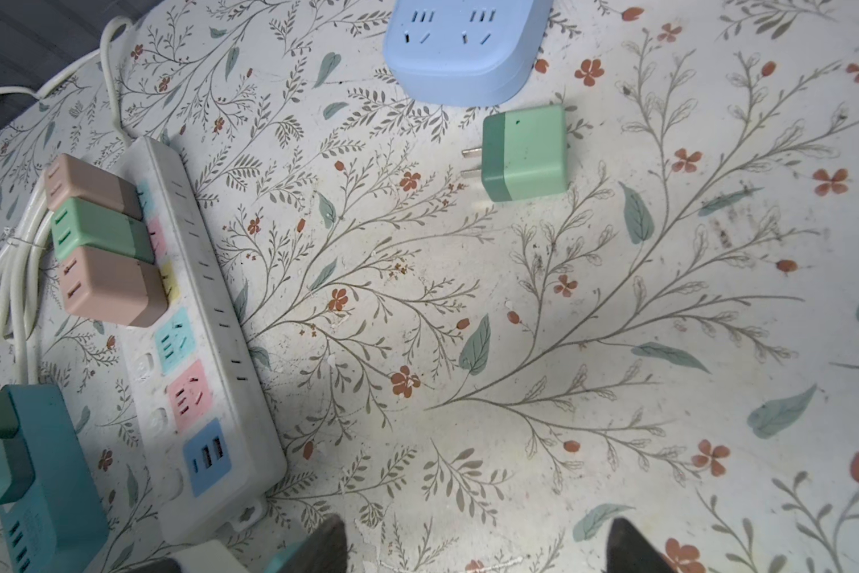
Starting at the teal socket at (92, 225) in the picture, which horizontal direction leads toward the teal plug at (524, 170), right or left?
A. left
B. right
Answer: B
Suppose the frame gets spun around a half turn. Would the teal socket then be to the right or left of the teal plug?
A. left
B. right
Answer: B
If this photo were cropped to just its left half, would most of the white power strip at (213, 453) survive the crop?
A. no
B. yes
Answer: B
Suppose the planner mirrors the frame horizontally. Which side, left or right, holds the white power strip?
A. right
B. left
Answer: A
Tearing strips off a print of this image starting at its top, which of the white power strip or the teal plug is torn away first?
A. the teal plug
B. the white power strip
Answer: A
